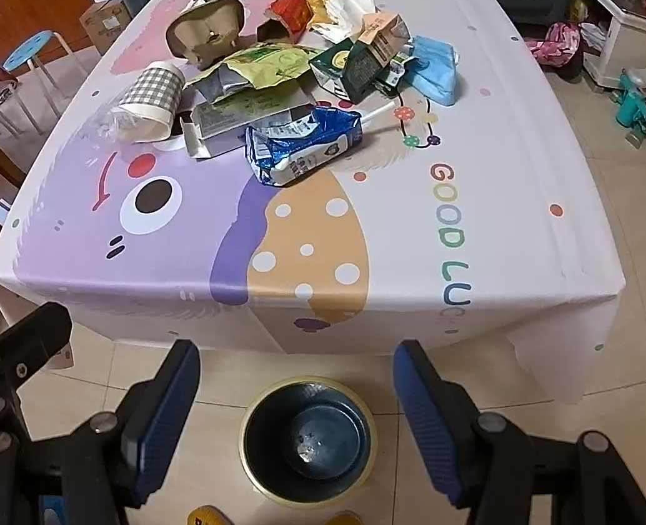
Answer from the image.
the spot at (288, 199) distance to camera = 312 millimetres
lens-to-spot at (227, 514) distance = 752 millimetres
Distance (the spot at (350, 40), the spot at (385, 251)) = 229 millimetres
